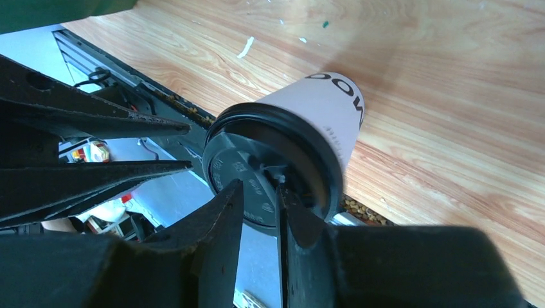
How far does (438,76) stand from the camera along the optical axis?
18.2 cm

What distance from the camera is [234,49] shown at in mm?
292

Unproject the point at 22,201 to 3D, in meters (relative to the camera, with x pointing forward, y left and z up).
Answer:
(0.104, 0.094, -0.019)

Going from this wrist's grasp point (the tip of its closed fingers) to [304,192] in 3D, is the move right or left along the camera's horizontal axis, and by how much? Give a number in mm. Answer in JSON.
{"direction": "right", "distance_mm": 23}

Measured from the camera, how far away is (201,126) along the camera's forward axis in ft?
1.373

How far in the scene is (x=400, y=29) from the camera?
0.601ft

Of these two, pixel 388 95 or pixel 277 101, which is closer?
pixel 277 101

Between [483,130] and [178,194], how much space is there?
1.885ft

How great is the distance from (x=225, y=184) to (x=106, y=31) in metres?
0.453

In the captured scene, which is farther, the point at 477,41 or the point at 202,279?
the point at 477,41

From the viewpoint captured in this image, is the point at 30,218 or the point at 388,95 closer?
the point at 30,218

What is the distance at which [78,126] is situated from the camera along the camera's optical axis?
139 mm

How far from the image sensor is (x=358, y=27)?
0.200m

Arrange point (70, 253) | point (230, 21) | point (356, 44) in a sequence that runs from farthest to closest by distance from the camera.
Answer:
point (230, 21) > point (356, 44) > point (70, 253)

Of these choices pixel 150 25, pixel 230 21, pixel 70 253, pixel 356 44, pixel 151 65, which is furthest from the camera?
pixel 151 65

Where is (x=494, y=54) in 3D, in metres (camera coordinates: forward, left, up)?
(0.158, -0.130, 0.057)

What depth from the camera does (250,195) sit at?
0.528 ft

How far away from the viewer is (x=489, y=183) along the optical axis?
193mm

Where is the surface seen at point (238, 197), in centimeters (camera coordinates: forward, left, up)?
(13.2, 1.5, -2.2)

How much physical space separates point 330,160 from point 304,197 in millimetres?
23

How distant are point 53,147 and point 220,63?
0.203 metres

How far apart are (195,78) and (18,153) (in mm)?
253

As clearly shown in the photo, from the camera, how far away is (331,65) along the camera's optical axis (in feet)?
0.751

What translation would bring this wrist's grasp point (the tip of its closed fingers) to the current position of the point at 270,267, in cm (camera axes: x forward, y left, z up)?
(34.2, -0.8, -18.8)

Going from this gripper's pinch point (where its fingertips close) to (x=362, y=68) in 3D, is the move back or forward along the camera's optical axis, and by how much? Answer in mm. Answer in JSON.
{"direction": "forward", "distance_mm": 64}

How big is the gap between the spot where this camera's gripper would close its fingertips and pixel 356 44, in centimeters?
13.5

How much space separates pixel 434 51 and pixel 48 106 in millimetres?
215
